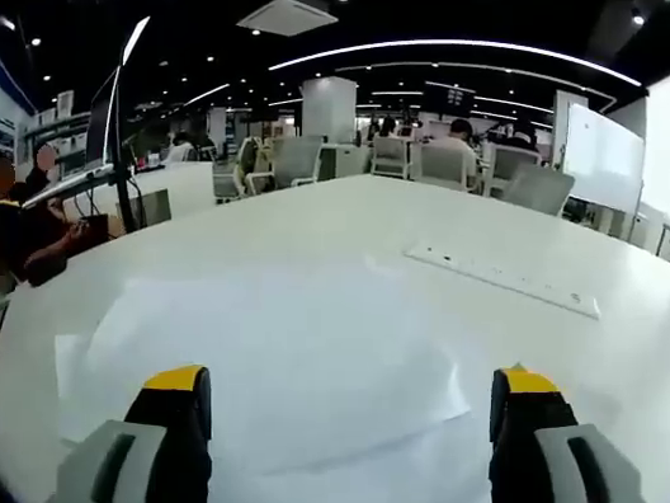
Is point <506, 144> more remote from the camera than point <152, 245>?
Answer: Yes
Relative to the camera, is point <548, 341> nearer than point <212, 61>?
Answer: Yes
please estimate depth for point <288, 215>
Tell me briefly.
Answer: 512 mm.
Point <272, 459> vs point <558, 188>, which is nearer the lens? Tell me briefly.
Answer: Point <272, 459>, I think.
